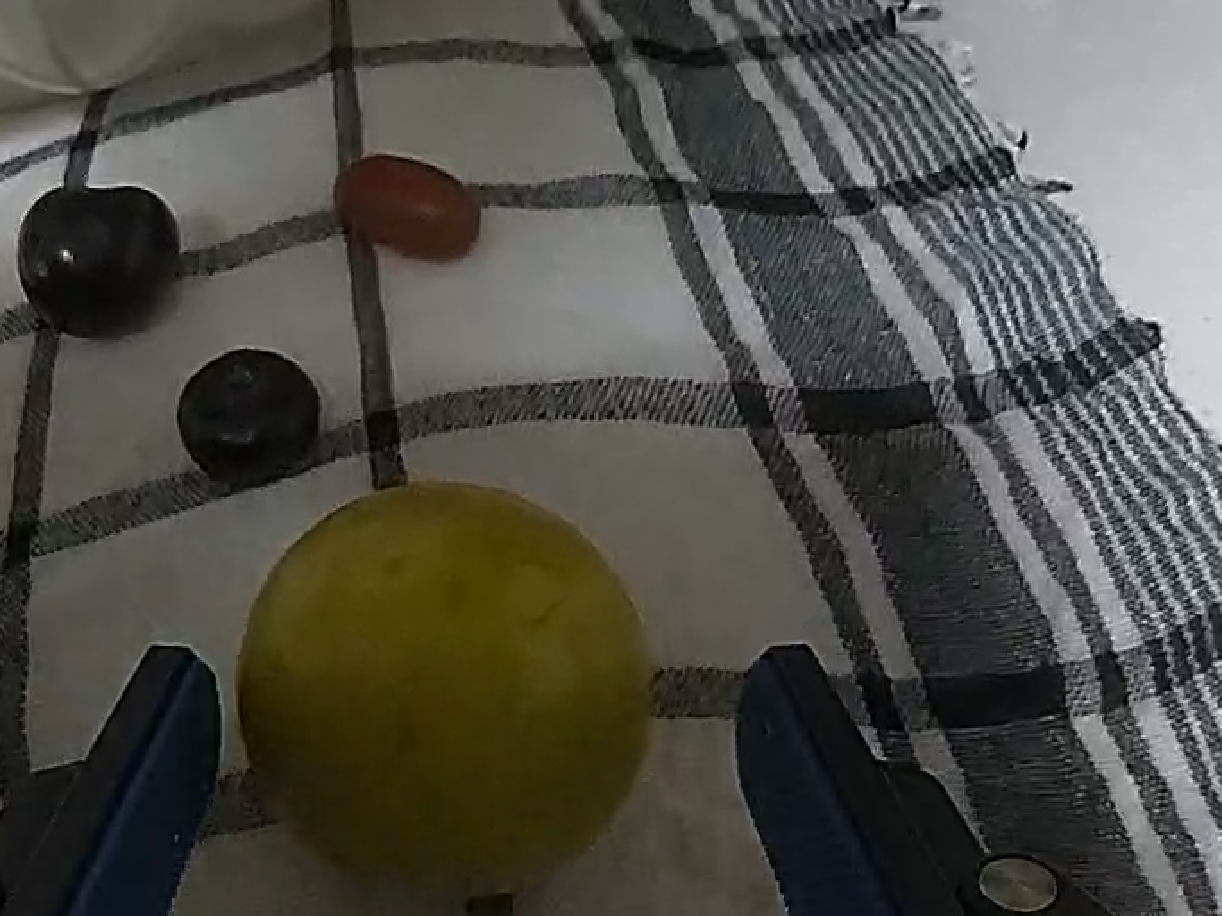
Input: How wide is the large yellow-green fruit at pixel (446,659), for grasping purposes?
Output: I'd put it at 4.4 centimetres.
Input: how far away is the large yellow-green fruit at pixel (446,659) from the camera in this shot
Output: I'd estimate 10.6 centimetres.
